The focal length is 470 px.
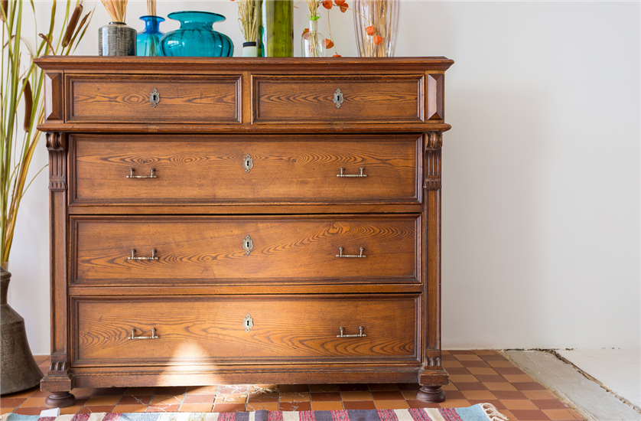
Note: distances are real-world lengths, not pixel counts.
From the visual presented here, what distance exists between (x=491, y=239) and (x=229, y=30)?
171 cm

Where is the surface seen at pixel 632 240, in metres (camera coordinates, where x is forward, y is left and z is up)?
(2.49, -1.66, -0.16)

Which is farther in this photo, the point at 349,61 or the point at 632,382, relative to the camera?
the point at 632,382

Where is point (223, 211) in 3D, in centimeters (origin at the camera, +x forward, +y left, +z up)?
(174, 36, 0)

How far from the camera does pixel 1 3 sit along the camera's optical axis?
2.05 metres

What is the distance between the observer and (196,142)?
1.74 meters

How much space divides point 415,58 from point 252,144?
0.67 metres

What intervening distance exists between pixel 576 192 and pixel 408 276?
1.26 m

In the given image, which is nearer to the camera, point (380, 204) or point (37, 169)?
point (380, 204)

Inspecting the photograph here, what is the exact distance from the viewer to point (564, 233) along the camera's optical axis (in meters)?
2.46

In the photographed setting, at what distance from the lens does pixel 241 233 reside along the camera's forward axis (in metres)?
1.75

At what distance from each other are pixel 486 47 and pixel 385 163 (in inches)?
43.0

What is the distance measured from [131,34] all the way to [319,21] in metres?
0.94

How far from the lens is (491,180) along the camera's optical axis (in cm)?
243

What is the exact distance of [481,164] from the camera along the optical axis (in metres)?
2.43

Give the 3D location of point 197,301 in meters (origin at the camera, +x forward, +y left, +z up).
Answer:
(1.75, 0.46, -0.34)

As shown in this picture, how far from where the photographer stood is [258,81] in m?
1.72

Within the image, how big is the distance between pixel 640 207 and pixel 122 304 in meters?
2.57

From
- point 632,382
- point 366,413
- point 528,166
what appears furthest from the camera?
point 528,166

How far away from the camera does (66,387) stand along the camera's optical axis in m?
1.70

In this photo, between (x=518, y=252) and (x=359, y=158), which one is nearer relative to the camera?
(x=359, y=158)

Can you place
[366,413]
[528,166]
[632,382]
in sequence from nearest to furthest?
[366,413], [632,382], [528,166]

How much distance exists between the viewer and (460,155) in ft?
7.93
